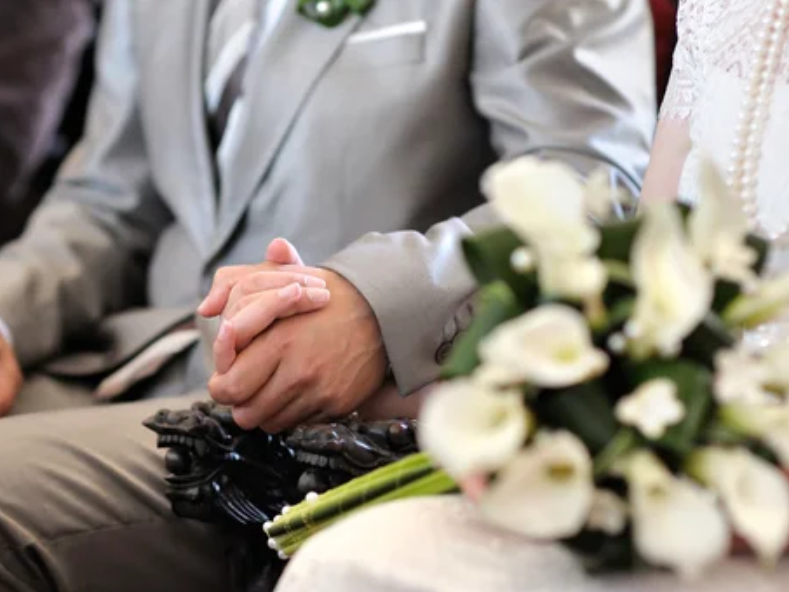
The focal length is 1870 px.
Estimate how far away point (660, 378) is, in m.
1.115
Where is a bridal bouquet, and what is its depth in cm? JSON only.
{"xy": [626, 383], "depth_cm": 114.4}
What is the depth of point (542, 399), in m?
1.134
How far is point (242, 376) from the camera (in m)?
1.635
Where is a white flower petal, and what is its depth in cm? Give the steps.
Position in the image: (666, 284)
Endpoints: (666, 354), (667, 206)
Span in pixels = sqrt((667 - 666)^2 + (354 - 206)^2) = 148 px
True span ≈ 8.6 cm
Distance from the camera = focal length * true span / span in pixels = 1870 * 8.6 / 148 = 108.7 cm
